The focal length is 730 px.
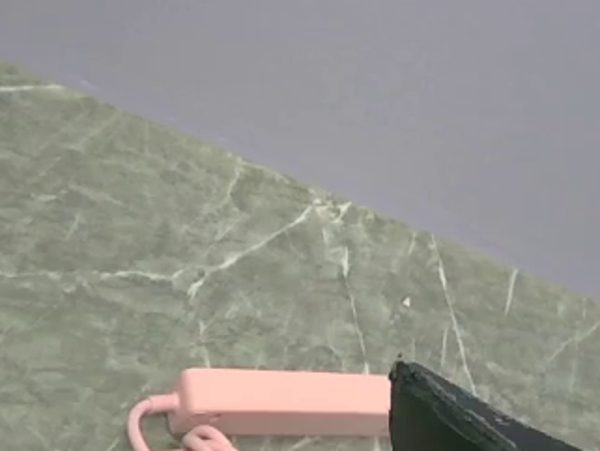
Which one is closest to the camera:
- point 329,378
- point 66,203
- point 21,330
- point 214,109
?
point 21,330

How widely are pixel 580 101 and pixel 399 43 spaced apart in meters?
0.150

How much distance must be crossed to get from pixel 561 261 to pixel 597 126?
152 mm

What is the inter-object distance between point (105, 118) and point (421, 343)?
1.012 ft

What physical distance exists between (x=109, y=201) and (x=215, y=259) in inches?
3.52

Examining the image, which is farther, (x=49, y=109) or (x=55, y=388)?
(x=49, y=109)

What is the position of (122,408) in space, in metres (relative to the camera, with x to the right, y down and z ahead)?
(-0.108, 0.111, 0.429)

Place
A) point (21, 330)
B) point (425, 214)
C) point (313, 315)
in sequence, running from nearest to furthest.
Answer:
1. point (21, 330)
2. point (313, 315)
3. point (425, 214)

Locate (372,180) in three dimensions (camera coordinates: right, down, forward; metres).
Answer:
(0.061, -0.038, 0.652)

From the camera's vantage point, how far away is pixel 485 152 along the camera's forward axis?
630mm

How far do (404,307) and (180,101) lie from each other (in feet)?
0.813

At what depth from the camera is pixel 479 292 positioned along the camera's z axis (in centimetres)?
66.5

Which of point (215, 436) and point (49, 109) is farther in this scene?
point (49, 109)

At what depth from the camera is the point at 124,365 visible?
44.8cm

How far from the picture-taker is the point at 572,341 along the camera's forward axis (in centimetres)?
68.4

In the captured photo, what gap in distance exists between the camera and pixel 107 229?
0.511m

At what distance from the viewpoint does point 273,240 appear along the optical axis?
584 mm

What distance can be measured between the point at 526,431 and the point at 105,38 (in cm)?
52.0

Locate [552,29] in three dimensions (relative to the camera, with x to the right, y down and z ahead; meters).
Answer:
(0.176, -0.137, 0.555)

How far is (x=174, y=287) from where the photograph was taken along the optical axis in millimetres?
508

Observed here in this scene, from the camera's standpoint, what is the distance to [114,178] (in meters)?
0.544

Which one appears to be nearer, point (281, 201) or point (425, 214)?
point (281, 201)

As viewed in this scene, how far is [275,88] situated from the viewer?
0.591m
